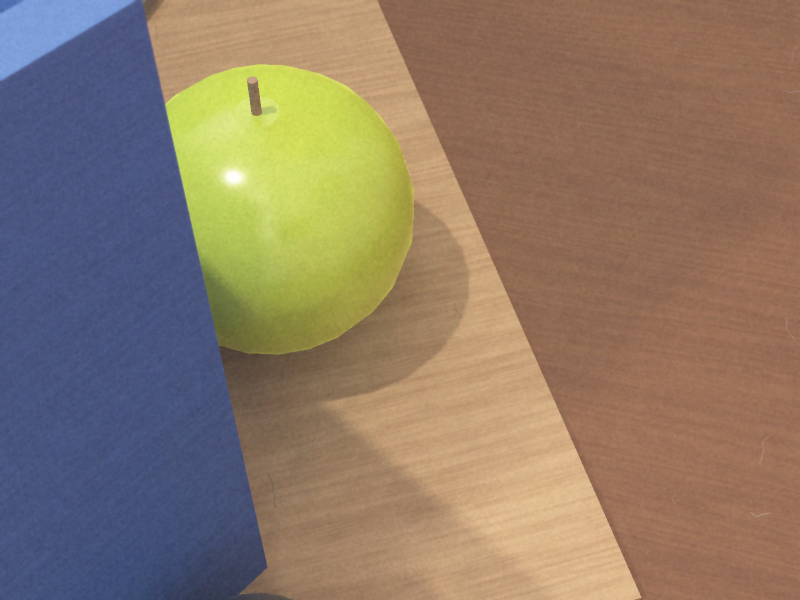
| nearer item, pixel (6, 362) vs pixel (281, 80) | pixel (6, 362) |
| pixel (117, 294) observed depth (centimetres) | 17.0 |
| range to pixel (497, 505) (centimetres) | 28.6 |
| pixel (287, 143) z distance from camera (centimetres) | 26.6 |
